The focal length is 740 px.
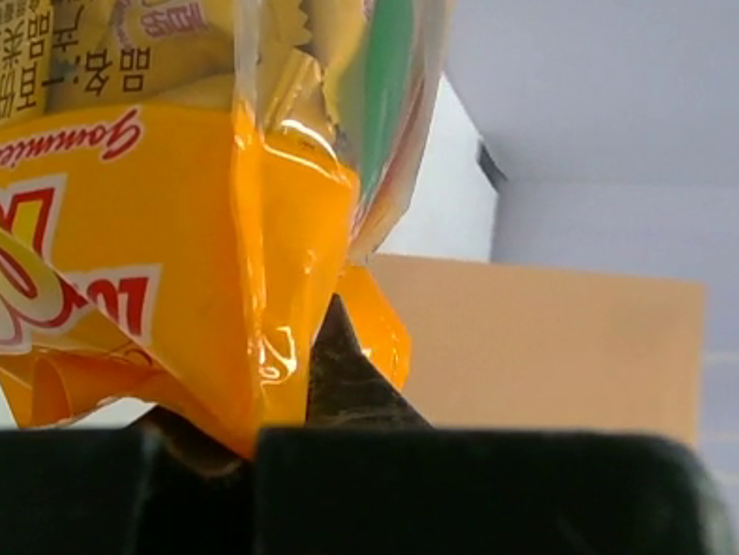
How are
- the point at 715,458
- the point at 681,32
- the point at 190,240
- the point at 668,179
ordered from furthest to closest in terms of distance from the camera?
the point at 668,179, the point at 715,458, the point at 681,32, the point at 190,240

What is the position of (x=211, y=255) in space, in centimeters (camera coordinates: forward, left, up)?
(8.3, 1.8, 0.3)

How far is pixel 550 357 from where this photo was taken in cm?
48.4

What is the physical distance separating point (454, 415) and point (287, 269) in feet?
1.342

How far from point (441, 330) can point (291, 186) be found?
0.437m

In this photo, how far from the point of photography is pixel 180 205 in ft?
0.279

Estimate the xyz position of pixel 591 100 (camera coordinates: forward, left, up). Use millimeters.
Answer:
(840, -254, 203)

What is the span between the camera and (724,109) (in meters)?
0.816

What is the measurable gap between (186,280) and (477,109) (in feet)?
2.836

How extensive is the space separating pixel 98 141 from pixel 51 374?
3.2cm

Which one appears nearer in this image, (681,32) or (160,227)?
(160,227)

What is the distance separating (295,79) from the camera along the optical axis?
0.312 feet

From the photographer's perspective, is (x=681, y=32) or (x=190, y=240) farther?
(x=681, y=32)

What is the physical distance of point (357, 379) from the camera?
3.82 inches

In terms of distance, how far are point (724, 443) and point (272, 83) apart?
0.982m

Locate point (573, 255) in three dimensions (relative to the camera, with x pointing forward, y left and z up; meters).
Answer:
(1.056, -0.287, 0.032)

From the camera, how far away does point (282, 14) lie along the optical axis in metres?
0.097

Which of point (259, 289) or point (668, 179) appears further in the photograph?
point (668, 179)

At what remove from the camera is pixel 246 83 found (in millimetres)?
90

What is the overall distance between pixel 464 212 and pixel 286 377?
0.844 m

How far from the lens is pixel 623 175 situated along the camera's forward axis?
3.386 feet

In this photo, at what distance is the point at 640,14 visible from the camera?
67.3cm

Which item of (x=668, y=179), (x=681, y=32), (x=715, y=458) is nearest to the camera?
(x=681, y=32)
